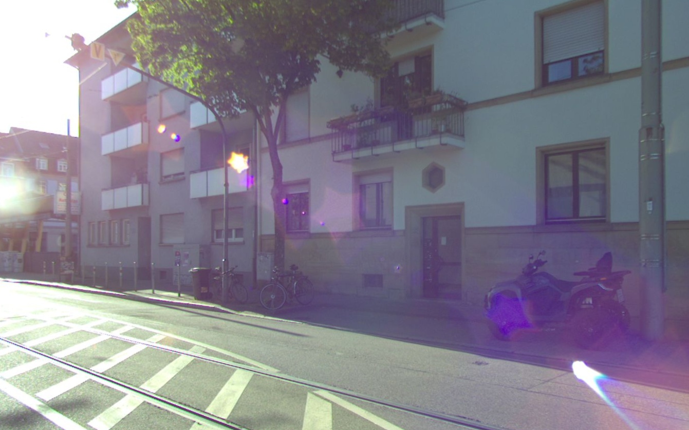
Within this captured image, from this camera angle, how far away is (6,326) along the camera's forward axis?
1077 centimetres

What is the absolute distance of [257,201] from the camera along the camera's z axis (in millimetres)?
18828

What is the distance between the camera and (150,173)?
80.8ft

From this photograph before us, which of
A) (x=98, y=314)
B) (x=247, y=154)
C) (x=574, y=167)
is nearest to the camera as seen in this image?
(x=574, y=167)

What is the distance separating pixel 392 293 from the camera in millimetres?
14380

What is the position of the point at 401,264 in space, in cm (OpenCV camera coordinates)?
(159, 134, 1422)

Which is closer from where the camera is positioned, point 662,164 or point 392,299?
point 662,164

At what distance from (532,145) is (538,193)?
1.09 m

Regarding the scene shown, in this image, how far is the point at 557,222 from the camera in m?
11.6

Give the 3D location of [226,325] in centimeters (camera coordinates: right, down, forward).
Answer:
(-256, 233, 1112)

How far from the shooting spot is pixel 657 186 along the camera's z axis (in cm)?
1006

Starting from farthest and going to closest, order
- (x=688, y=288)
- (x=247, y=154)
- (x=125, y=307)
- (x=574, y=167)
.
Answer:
(x=247, y=154), (x=125, y=307), (x=574, y=167), (x=688, y=288)

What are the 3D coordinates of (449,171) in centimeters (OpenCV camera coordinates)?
(274, -109, 1330)

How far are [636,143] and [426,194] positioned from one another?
16.8 feet

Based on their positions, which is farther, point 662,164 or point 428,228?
point 428,228

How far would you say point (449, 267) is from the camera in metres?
13.7

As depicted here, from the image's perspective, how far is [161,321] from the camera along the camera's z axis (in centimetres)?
1180

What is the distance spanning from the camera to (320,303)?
1457 centimetres

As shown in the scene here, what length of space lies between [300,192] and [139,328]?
8.23m

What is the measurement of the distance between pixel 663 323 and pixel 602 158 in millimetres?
4400

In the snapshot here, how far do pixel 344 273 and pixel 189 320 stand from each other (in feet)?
17.2

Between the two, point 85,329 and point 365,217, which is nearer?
point 85,329

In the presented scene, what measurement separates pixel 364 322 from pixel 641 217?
585cm
